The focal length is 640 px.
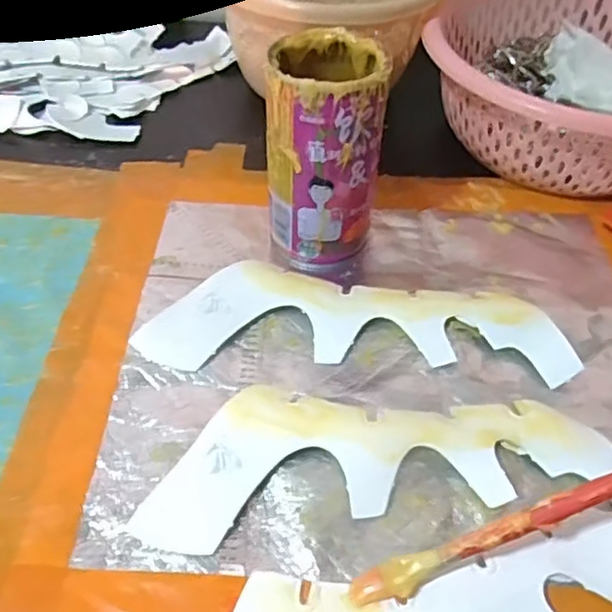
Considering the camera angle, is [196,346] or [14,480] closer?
[14,480]

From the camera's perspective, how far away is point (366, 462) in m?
0.294

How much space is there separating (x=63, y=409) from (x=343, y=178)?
0.187 metres

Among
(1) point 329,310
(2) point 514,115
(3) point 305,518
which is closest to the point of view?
(3) point 305,518

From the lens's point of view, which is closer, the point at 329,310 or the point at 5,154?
the point at 329,310

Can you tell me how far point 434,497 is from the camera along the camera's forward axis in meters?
0.295

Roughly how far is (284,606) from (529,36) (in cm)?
48.7

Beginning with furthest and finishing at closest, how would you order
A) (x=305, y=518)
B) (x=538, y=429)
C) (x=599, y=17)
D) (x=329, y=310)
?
1. (x=599, y=17)
2. (x=329, y=310)
3. (x=538, y=429)
4. (x=305, y=518)

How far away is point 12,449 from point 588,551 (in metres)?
0.260

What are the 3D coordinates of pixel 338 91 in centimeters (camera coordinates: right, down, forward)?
(1.6, -10.5, 31.3)

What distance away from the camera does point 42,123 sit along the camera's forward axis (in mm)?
471

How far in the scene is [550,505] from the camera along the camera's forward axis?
0.247m

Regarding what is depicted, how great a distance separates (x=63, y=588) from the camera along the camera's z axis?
0.839 feet

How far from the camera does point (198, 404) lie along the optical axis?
32.1 cm

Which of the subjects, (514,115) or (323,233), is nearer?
(323,233)

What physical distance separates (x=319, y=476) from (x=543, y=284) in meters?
0.188

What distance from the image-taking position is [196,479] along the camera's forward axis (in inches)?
11.31

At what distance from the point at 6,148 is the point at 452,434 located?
37.5 centimetres

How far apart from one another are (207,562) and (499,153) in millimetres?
325

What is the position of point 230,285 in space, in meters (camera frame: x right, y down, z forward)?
(-0.043, -0.012, 0.365)

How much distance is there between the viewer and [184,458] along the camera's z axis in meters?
0.295

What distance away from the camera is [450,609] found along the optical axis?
25.9 cm

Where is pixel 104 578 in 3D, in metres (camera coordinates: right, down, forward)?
(-0.082, 0.110, 0.259)
